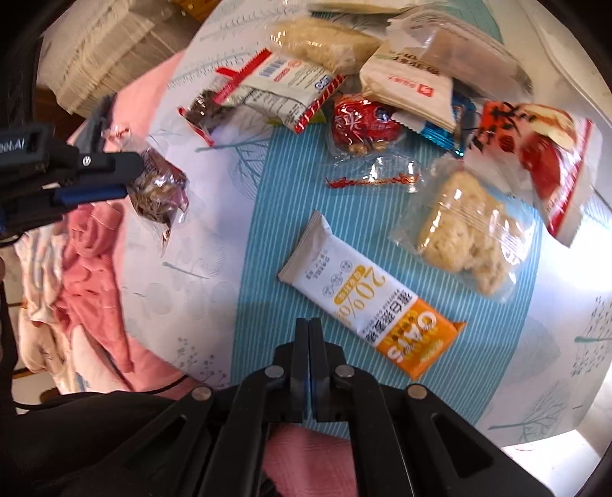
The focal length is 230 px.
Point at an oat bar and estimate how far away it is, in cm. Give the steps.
Position in the image: (376, 306)
Endpoints: (346, 327), (387, 272)
Apparent span = sqrt((387 - 346)^2 + (327 - 272)^2) = 69 px
Actual span ≈ 3.9 cm
Distance from the camera = focal length * actual span / apparent span = 230 * 3.9 / 69 = 13.0 cm
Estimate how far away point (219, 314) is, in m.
0.178
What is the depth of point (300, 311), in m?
0.155
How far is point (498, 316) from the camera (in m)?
0.112
